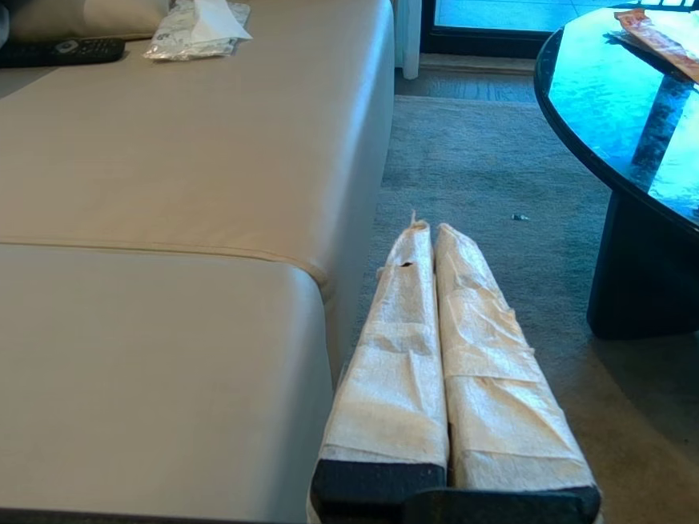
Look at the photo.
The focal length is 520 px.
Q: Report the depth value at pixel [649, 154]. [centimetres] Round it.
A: 58 centimetres
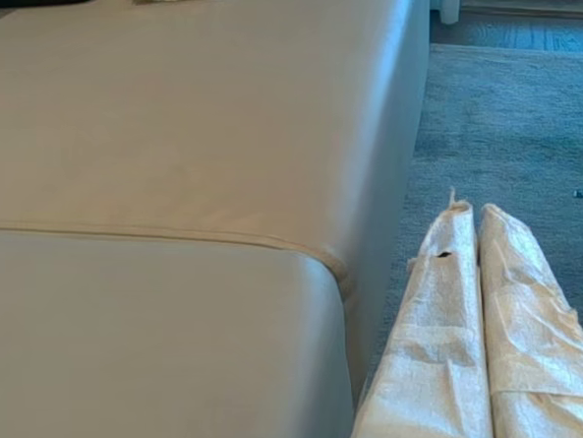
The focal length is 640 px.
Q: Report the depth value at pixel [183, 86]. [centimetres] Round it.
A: 68 centimetres
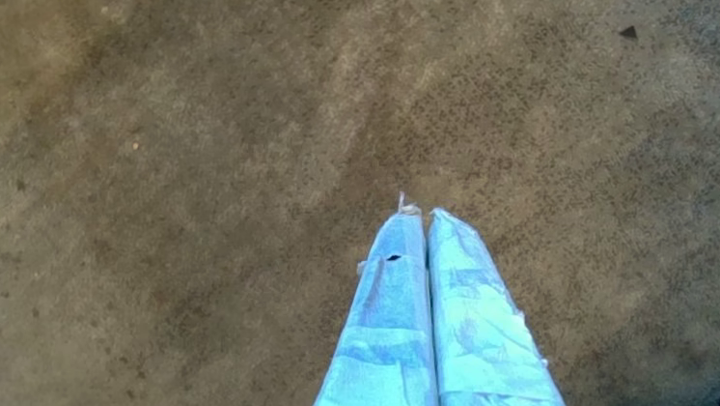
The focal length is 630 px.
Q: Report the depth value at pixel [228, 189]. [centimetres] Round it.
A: 55 centimetres
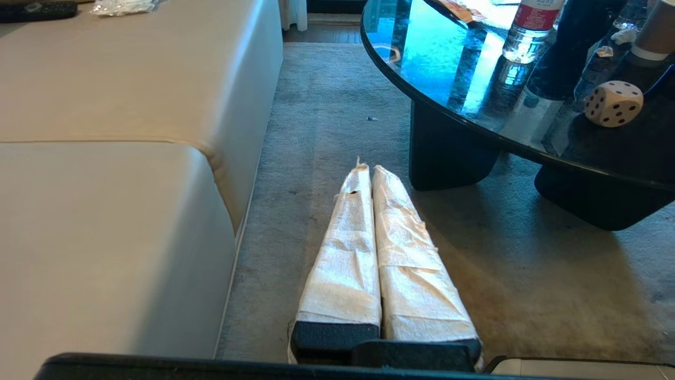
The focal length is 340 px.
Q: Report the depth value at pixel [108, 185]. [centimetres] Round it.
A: 43 centimetres
